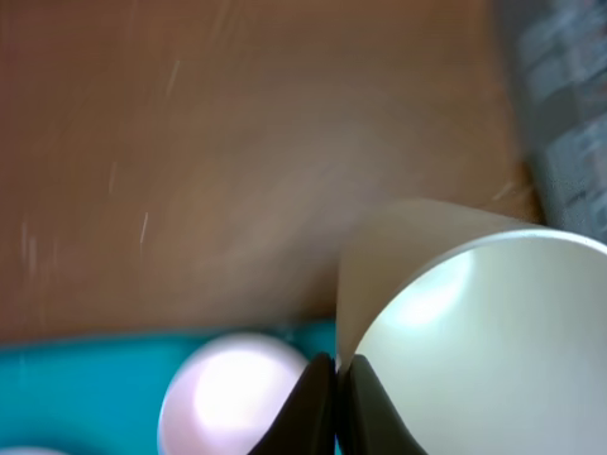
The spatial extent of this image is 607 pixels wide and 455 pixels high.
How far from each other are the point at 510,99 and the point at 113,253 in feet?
1.26

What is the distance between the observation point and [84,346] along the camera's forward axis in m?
0.35

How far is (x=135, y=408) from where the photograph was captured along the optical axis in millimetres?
348

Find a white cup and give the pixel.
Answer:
(507, 341)

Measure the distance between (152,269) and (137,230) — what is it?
0.04m

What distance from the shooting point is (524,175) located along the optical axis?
36.9 cm

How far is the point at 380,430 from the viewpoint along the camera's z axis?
0.06 metres

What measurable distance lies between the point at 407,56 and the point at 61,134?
31.7cm

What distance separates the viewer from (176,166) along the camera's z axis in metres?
0.37

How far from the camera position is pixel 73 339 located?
1.163 ft

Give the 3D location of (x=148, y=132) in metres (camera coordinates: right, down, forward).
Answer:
(-0.134, -0.084, 0.370)

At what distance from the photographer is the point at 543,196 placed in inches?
14.19

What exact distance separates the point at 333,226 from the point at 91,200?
20.8cm

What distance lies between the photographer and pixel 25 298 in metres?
0.36

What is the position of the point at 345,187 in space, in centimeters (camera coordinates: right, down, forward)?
(3.9, -3.6, 36.7)
